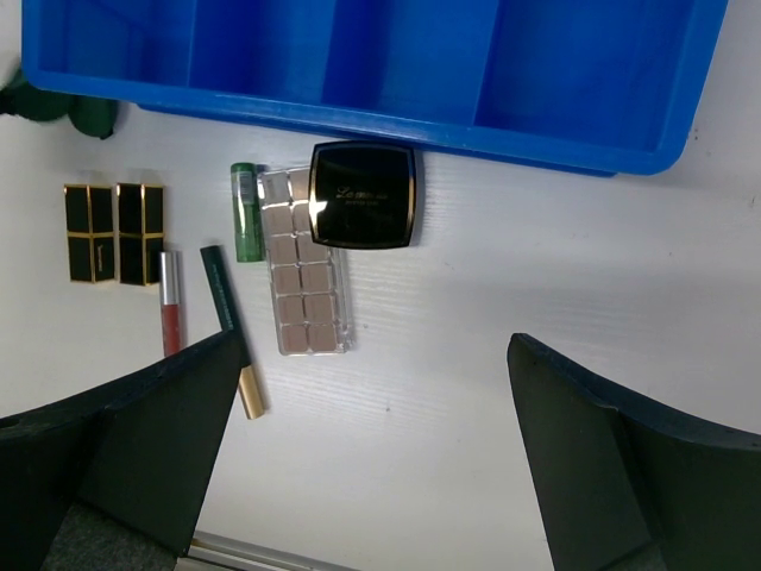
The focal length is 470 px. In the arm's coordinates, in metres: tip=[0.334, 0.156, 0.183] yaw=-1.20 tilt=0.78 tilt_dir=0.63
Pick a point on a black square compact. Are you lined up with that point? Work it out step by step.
Black square compact: pixel (363, 184)
Spot straight below the gripper: (446, 280)
Error right in the picture ≈ -0.048 m
Error up in the picture ≈ 0.062 m
Picture right, in the arm's axes = (cos(yaw), sin(yaw)) = (cos(-1.20), sin(-1.20)) = (0.362, -0.932)
Picture up, in the arm's axes = (-sin(yaw), cos(yaw)) = (0.932, 0.362)
Move = error right × picture right + error up × picture up = -0.048 × (0.362, -0.932) + 0.062 × (0.932, 0.362) = (0.040, 0.067) m
New position = tip + move = (0.334, 0.156) + (0.040, 0.067) = (0.374, 0.223) m
Distance to move = √(0.040² + 0.067²) = 0.078 m
Lined up (within 0.02 m)? 0.078 ≥ 0.02, so no
